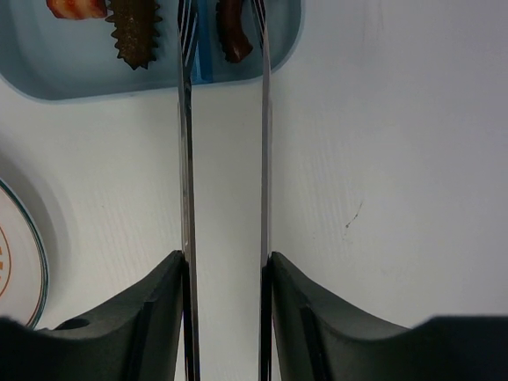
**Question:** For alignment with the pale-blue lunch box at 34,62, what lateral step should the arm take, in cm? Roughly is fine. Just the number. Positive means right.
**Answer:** -13

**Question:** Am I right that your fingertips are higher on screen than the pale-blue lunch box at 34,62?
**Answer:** no

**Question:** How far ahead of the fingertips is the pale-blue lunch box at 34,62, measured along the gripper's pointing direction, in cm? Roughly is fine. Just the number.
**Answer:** 15

